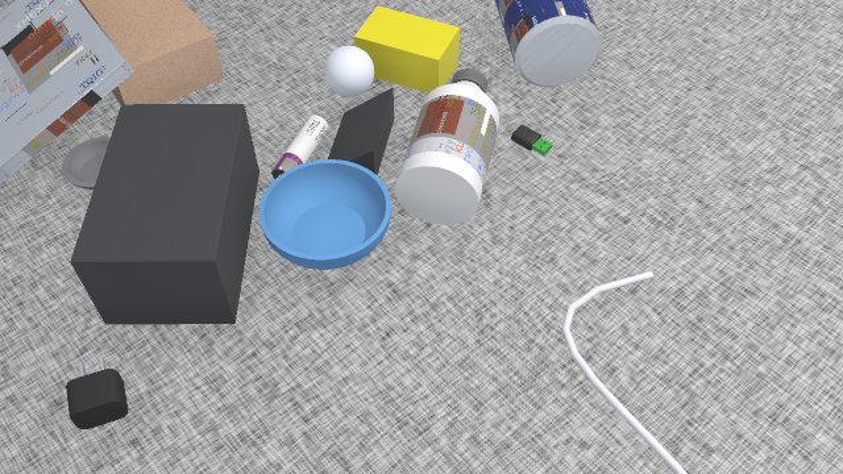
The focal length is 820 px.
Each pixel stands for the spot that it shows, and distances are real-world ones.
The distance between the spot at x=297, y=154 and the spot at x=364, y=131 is 5.6 centimetres.
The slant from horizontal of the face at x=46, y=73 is 22 degrees.
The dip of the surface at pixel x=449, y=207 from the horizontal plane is 90 degrees.
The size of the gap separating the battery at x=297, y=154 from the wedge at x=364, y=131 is 0.8 centimetres.
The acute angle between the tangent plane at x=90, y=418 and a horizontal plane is 90 degrees.
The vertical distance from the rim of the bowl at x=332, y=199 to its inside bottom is 2.8 centimetres.
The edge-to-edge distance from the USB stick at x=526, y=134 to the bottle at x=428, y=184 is 2.0 centimetres.
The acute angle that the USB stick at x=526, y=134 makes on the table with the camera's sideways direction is 40 degrees.
